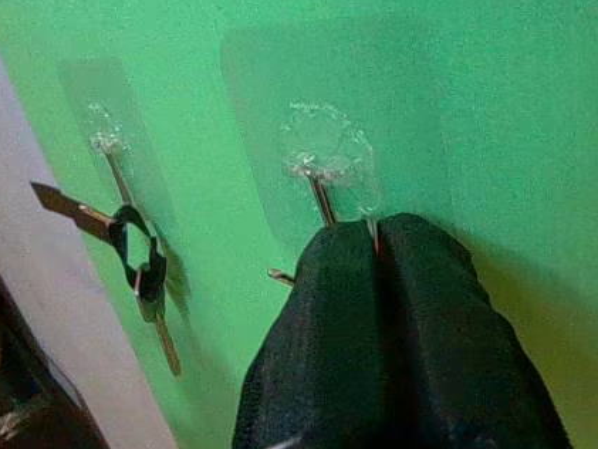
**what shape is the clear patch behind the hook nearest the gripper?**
It's roughly square with rounded corners.

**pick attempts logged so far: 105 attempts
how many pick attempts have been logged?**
105 attempts

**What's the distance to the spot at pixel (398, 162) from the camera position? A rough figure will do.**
around 96 mm

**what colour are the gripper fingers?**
black

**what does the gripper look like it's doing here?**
handling something at a wall hook

